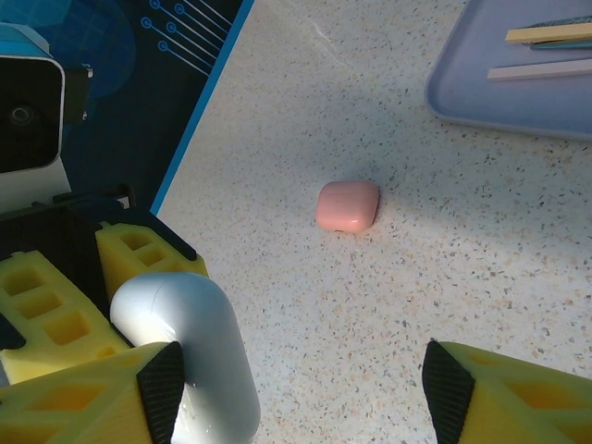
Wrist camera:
How do the spot at x=162, y=35 and the lavender tray at x=482, y=92 compare, which is closer to the camera? The lavender tray at x=482, y=92 sits closer.
If I'm looking through this camera, how far away is the spot at x=100, y=234? That's 13.6 cm.
Estimate the camera's range to the spot at x=112, y=304. Maybe 10.7 cm.
the spot at x=334, y=80 vs the spot at x=204, y=23, which is further away The spot at x=204, y=23 is farther.
